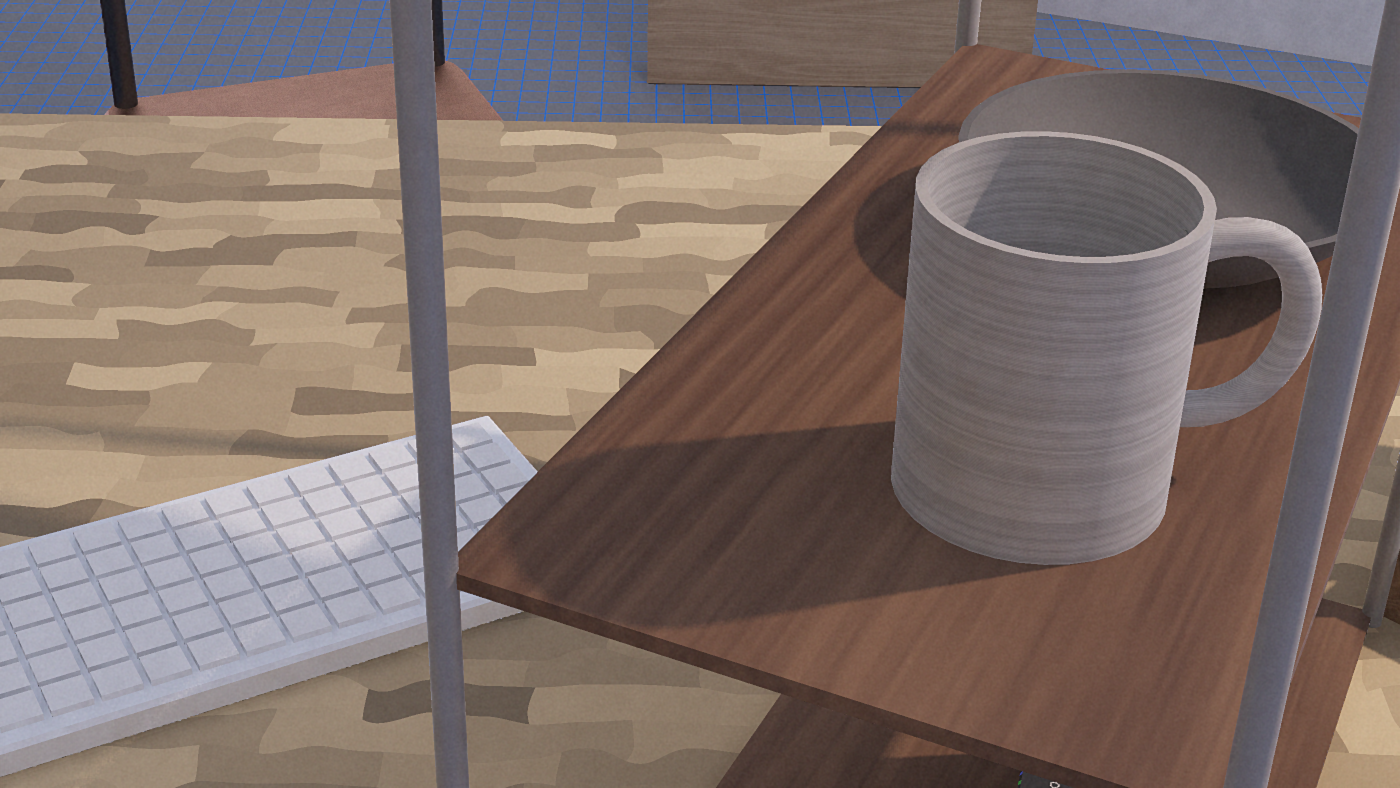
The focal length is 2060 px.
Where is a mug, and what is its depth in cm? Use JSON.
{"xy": [1067, 344], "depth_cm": 48.8}
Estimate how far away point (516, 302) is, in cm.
108.3
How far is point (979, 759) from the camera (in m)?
0.779
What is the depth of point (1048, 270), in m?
0.479
